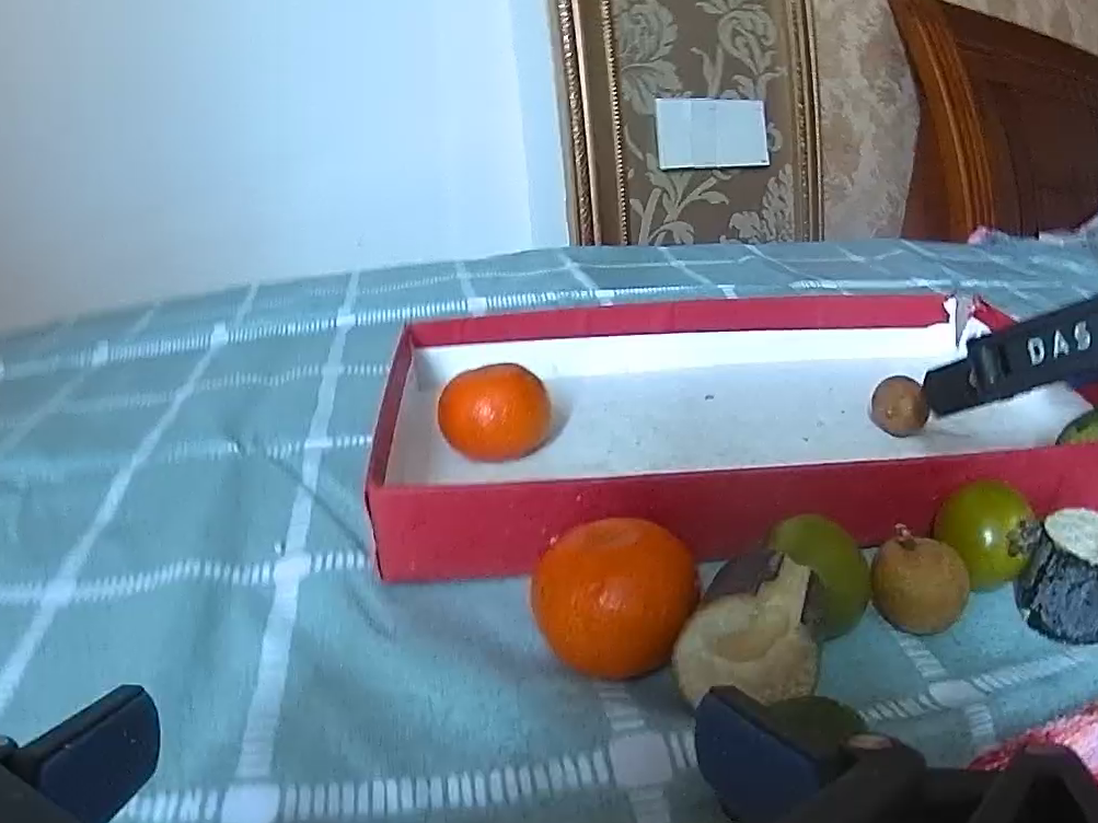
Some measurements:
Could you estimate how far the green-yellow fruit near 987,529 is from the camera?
Maybe 19.9 centimeters.
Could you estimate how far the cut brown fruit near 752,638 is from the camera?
Maybe 16.8 centimeters.
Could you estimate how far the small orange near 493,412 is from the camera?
Maybe 30.6 centimeters.
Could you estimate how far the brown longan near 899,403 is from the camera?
Maybe 29.9 centimeters.
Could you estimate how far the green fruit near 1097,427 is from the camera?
Maybe 23.3 centimeters.
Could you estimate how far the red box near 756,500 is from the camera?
Maybe 22.9 centimeters.
